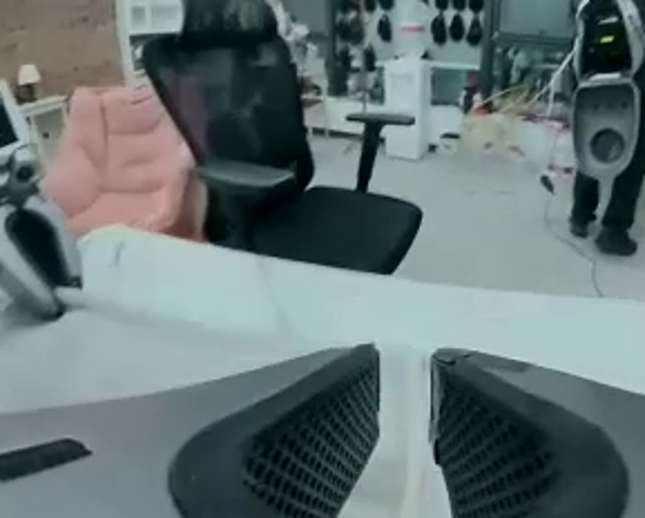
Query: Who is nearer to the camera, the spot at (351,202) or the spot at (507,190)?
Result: spot at (351,202)
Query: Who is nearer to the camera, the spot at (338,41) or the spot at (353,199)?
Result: spot at (353,199)
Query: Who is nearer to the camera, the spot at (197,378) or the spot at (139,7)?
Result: spot at (197,378)
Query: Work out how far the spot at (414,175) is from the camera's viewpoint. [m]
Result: 2.47
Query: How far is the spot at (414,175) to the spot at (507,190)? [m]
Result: 0.73
